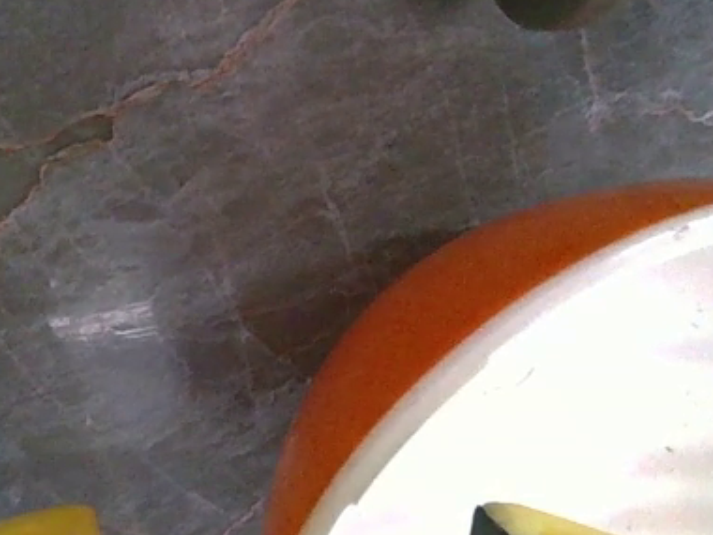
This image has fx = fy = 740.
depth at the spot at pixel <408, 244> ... 133 mm
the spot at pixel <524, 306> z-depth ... 75 mm
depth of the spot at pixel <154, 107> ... 108 mm
